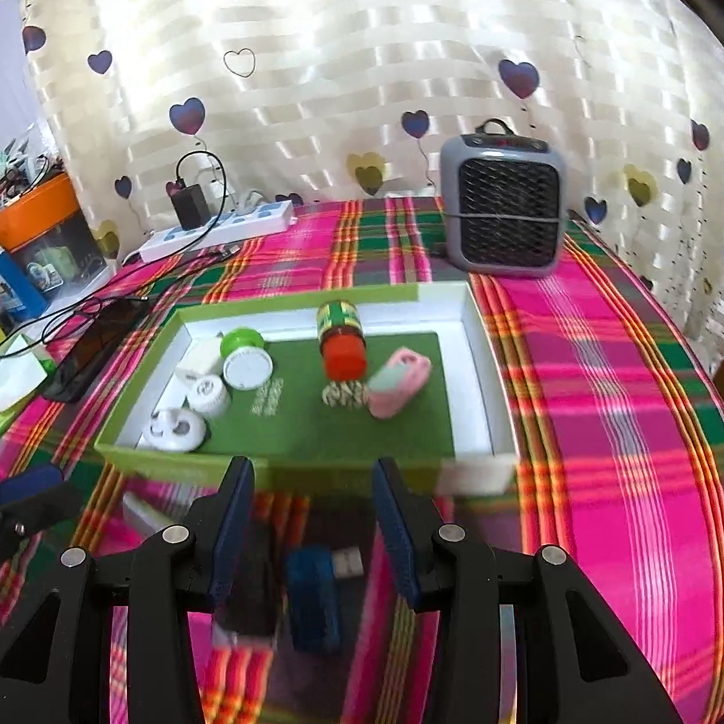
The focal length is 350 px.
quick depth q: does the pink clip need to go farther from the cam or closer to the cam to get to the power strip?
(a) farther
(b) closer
(a) farther
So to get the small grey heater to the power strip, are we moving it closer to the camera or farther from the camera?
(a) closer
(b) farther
(b) farther
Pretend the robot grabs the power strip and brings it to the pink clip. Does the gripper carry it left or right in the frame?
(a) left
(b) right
(b) right
